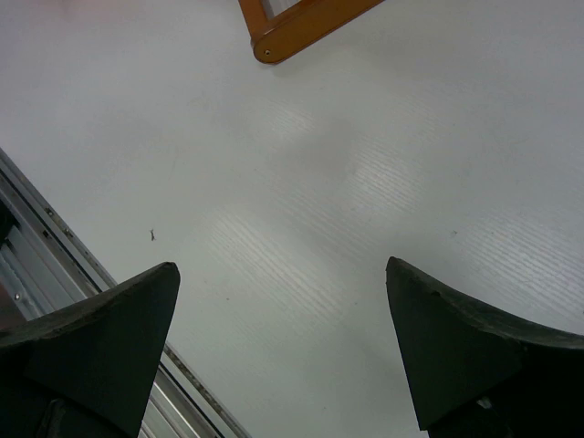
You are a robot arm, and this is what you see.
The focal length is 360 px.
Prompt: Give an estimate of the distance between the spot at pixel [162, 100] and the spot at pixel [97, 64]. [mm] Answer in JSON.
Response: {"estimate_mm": 134}

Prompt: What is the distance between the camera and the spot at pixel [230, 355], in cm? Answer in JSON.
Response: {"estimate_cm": 32.6}

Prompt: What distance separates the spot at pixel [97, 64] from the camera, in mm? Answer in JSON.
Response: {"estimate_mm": 451}

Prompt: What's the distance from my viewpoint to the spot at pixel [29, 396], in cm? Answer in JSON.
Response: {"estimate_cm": 6.6}

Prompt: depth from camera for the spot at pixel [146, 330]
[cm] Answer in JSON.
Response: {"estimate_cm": 11.6}

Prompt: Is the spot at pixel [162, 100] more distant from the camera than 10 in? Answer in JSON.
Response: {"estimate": true}

